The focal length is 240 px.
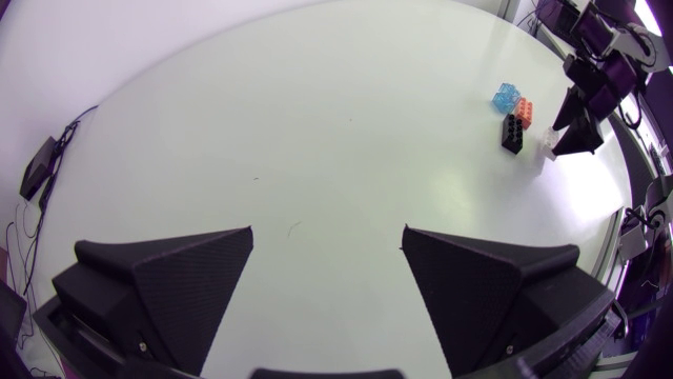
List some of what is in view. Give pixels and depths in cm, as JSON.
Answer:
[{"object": "bricks", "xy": [512, 133], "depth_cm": 27.3}]

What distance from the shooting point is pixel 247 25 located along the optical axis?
51.9 cm

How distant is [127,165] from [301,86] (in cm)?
33.0

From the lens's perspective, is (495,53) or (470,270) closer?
(470,270)

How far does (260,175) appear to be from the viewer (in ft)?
0.922

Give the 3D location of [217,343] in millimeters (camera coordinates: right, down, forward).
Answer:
(-111, 177, 180)

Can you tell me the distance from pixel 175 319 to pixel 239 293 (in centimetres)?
18.6

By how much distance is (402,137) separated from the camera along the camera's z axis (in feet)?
0.979

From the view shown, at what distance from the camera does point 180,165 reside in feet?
0.975

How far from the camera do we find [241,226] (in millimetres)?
248

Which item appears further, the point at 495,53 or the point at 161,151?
the point at 495,53

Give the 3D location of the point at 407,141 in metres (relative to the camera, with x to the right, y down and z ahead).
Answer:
(0.106, -0.038, 0.295)

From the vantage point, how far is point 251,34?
1.593 feet

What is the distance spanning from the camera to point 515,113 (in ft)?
1.002

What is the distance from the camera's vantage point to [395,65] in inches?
15.04

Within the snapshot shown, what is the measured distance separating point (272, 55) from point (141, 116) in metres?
0.298

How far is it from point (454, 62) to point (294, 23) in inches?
14.76

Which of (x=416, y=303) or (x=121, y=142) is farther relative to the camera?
(x=121, y=142)
